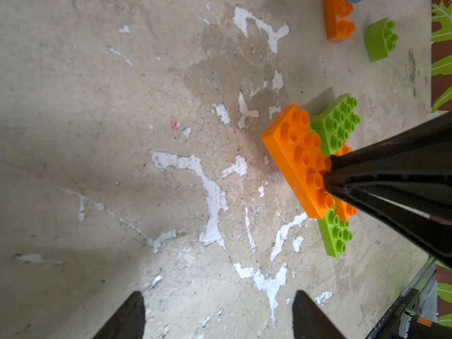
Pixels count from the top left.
1. Along the horizontal axis, does the top orange brick seen at (x=337, y=7) sit right of the gripper?
Yes
2. From the camera's point of view, does the top orange brick seen at (x=337, y=7) need to move closer or farther to get to the small orange studded brick seen at (x=292, y=144)?
Closer
3. To land on the longer lime green brick seen at (x=337, y=122), should the top orange brick seen at (x=337, y=7) move up or down on screen?
Down
4. To narrow the gripper's gap from the longer lime green brick seen at (x=337, y=122), is a move to the left or to the right needed?
Right
5. Can you tell if your hand is to the right of the small orange studded brick seen at (x=292, y=144)?
No
